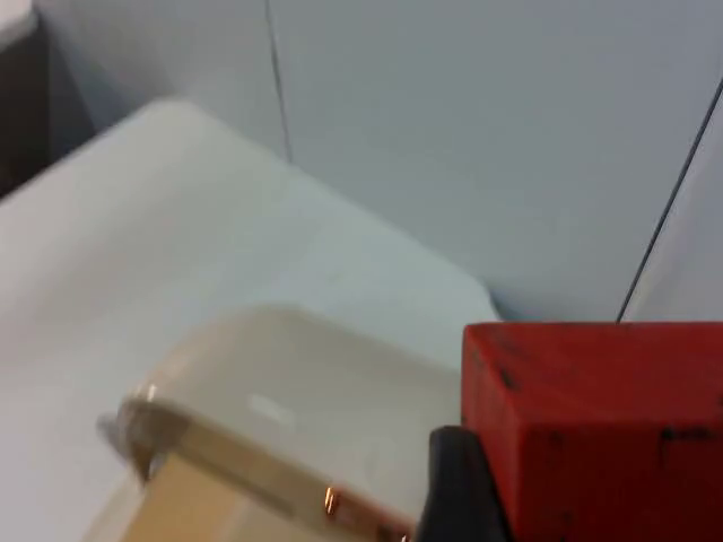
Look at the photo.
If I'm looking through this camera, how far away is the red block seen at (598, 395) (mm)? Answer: The red block seen at (598, 395) sits about 92mm away.
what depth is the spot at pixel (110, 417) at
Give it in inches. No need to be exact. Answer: Approximately 24in.
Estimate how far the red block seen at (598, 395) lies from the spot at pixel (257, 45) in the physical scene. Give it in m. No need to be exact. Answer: Around 0.68m.
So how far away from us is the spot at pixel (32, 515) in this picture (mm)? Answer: It's roughly 560mm from the lens.
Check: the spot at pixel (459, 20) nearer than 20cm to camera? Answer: No.
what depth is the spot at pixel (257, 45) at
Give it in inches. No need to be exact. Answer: Estimated at 28in.
